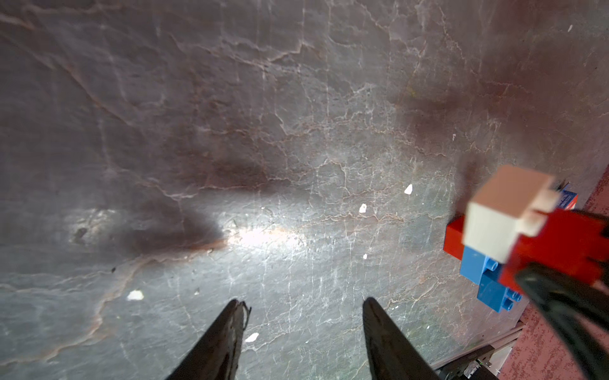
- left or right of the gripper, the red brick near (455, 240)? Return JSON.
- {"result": "right"}
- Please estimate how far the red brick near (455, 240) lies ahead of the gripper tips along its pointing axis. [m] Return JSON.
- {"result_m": 0.113}
